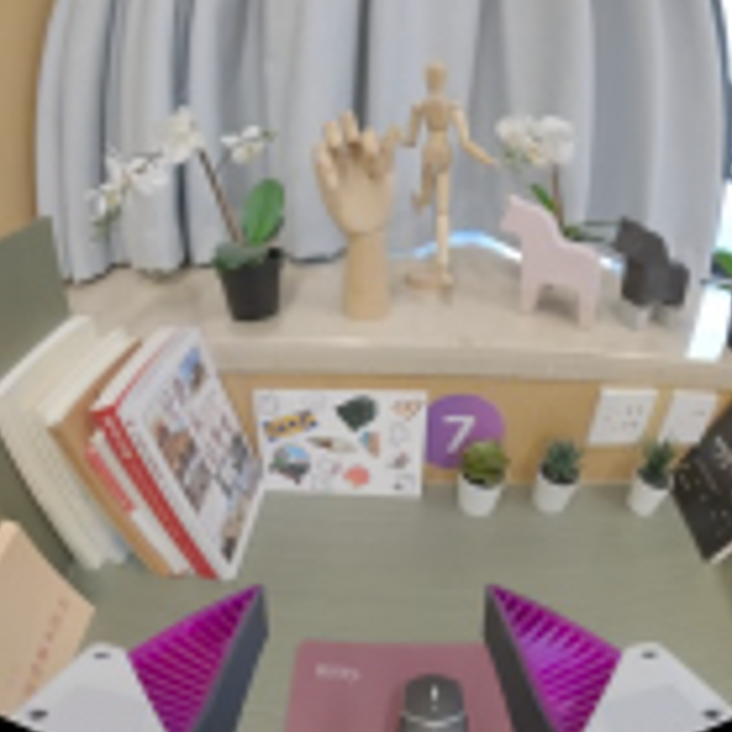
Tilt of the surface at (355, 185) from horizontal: 83 deg
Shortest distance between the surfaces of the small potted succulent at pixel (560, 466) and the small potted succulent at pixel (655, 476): 76 millimeters
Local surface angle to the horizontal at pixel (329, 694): 0 deg
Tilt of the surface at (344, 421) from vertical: 9 deg
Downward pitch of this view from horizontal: 30 deg
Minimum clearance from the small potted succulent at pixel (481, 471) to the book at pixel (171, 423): 256 millimeters
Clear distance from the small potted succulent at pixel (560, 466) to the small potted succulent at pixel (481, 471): 43 millimeters
